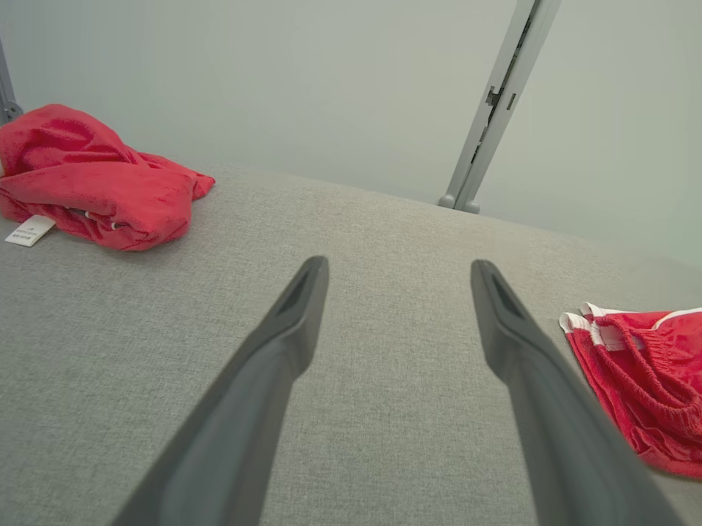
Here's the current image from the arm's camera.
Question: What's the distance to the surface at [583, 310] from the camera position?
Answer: 351 mm

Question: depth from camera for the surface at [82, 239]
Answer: 311 mm

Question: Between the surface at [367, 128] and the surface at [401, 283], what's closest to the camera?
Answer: The surface at [401, 283]

